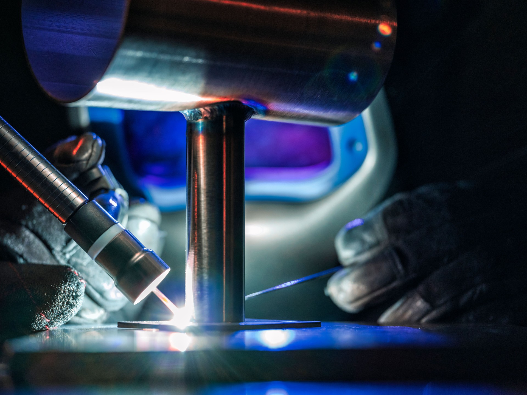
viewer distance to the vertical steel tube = 0.315 metres
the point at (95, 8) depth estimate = 0.296 metres
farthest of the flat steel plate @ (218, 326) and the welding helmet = the welding helmet
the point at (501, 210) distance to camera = 0.501 metres
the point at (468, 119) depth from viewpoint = 0.516 metres
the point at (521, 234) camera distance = 0.492 metres
